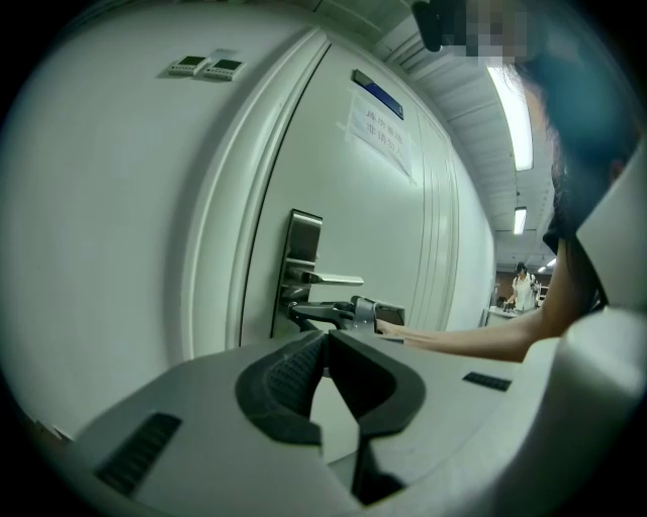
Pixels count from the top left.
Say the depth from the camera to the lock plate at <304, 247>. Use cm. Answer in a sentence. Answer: It's about 29.3 cm away.
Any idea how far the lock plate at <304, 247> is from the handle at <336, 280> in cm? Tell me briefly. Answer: ~8.7 cm
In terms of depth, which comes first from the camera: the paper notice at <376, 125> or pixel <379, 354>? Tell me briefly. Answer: Pixel <379, 354>.
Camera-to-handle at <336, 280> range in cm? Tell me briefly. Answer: 26.7 cm or so.
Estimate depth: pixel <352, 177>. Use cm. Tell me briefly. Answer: 34.9 cm from the camera.
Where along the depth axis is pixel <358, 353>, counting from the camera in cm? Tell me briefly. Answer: Somewhere near 7.4 cm.
